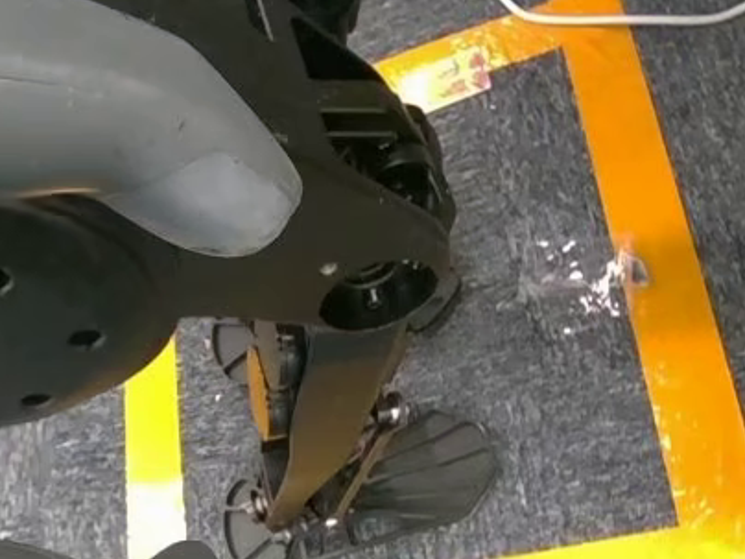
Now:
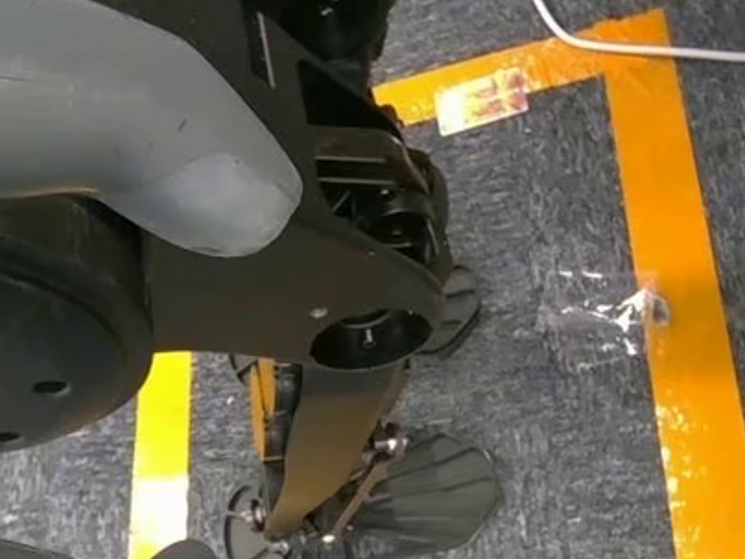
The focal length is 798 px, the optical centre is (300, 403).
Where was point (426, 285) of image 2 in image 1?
[434, 232]
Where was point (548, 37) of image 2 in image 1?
[504, 15]
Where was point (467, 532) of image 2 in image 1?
[467, 505]
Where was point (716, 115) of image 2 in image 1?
[675, 78]
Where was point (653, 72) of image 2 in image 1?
[610, 41]
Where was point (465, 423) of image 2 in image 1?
[456, 398]
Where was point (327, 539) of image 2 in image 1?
[329, 523]
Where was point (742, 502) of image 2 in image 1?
[735, 451]
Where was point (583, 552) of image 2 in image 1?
[584, 515]
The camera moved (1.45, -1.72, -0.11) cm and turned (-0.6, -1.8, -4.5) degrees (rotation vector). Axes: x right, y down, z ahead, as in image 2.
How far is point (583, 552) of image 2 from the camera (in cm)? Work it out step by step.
Same point in image 1: (584, 515)
Lens distortion: small
With the camera's turn undone = (584, 515) rotated by (0.6, 1.8, 4.5) degrees = (603, 531)
Parallax in y = 531 − 552 = -21 px
Pixels from centre = 531 − 403 = 128 px
Depth = (focal length × move down − pixels from centre × move ahead) ÷ parallax = (798 × (-1.72) − 128 × (-0.11)) ÷ (-21) = (-1372.56 − (-14.08)) ÷ (-21) = -1358.48 ÷ (-21) = 64.7 cm
